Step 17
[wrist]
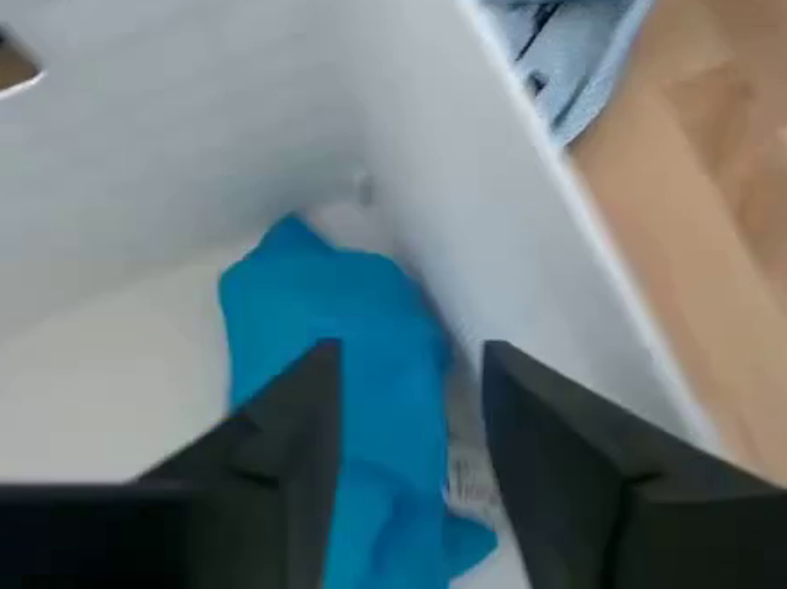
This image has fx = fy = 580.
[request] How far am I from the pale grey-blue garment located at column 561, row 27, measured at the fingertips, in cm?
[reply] 28.9
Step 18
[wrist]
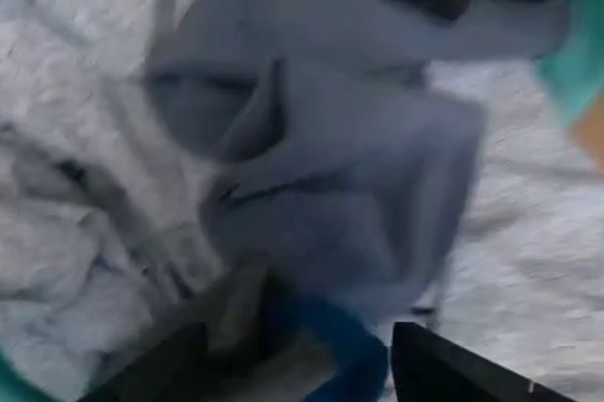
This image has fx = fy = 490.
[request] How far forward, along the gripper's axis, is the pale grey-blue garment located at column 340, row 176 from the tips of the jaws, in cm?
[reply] 3.5
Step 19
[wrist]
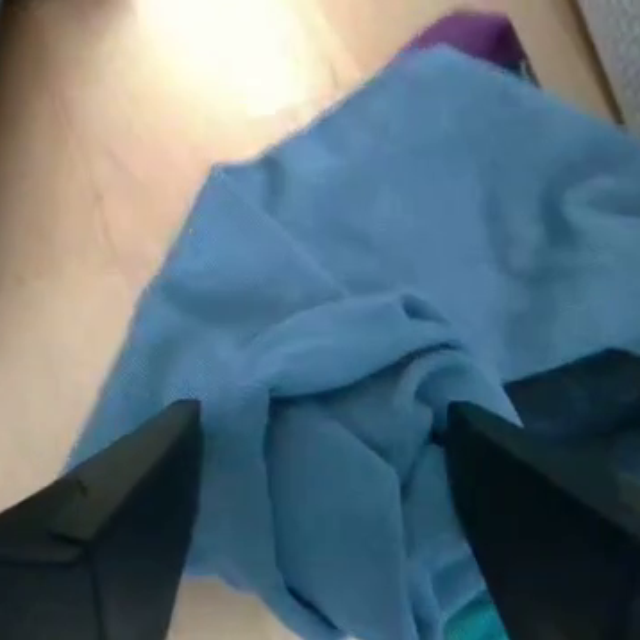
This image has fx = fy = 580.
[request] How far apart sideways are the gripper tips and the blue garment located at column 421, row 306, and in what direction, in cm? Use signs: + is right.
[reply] 2.0
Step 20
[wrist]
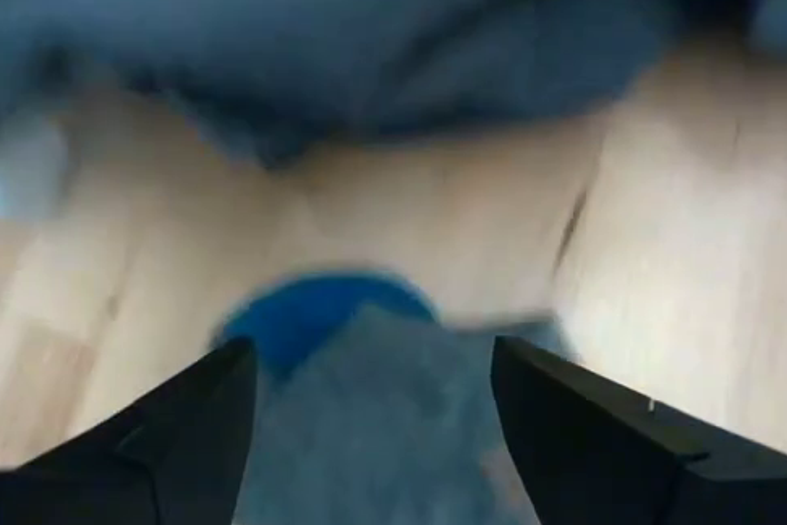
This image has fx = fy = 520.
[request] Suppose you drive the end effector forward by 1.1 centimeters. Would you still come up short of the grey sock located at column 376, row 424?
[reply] Yes
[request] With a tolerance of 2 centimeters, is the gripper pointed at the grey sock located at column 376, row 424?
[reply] No
